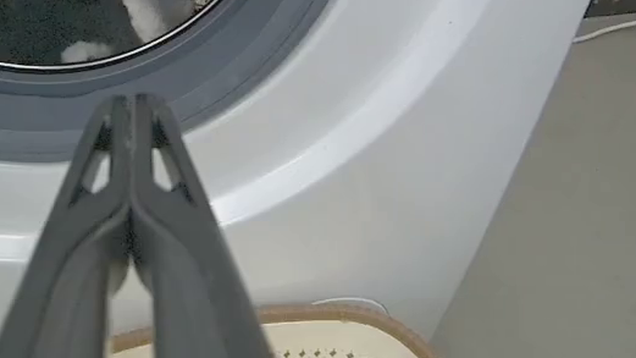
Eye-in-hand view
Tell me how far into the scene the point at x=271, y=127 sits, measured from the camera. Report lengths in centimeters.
39.7

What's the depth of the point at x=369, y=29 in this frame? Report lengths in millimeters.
365

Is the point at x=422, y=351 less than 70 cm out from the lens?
yes

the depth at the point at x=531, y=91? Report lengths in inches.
16.3

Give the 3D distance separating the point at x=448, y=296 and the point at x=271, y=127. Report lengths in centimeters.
26.1

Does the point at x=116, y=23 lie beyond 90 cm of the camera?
no

